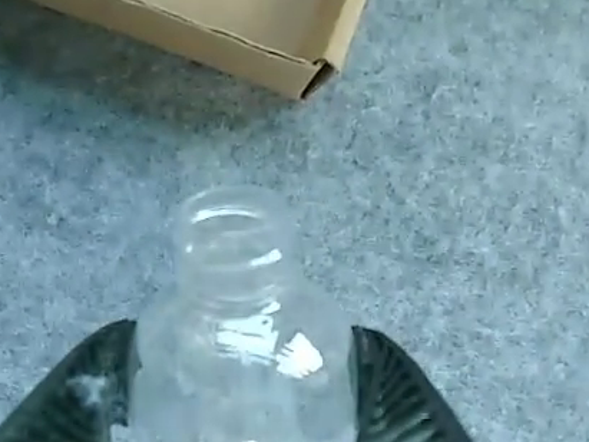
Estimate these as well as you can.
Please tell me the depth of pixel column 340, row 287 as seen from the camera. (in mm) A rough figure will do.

220 mm

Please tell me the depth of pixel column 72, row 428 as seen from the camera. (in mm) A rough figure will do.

93 mm

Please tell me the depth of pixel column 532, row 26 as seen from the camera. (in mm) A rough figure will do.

237 mm

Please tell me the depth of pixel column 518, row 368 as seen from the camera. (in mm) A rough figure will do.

229 mm

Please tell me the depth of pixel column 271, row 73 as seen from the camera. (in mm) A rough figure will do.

198 mm

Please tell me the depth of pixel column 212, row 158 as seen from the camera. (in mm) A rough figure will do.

215 mm

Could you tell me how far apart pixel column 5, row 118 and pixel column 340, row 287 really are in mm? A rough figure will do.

123 mm

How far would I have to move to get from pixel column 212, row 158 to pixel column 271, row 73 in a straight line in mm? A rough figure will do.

36 mm

